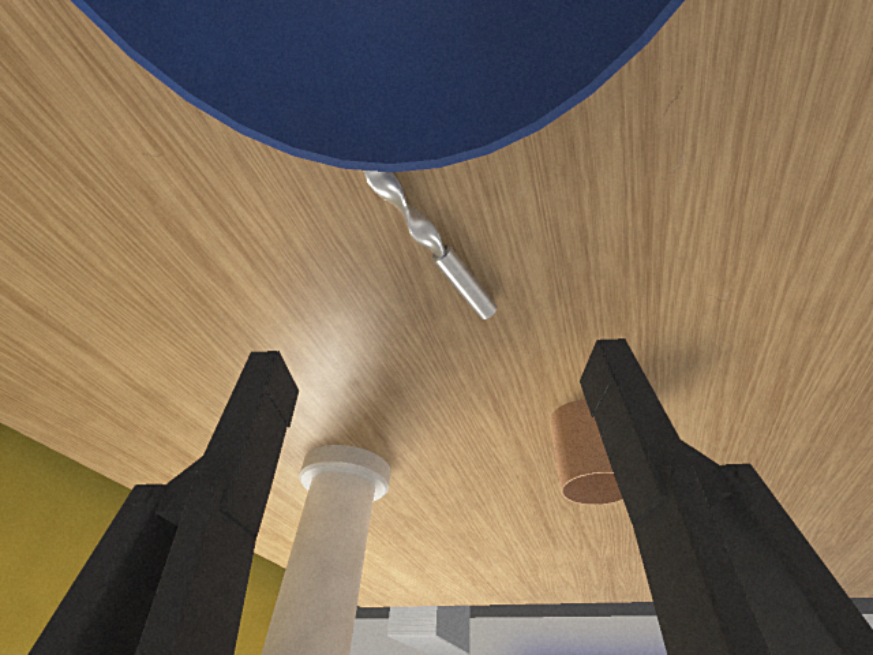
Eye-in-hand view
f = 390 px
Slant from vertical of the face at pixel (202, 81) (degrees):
16
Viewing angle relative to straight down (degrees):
44
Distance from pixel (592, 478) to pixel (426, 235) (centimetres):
24
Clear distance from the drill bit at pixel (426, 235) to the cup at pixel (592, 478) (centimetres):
12
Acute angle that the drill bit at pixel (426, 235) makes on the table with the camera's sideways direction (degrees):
54
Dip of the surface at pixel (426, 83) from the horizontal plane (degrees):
46
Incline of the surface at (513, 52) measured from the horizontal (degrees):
49
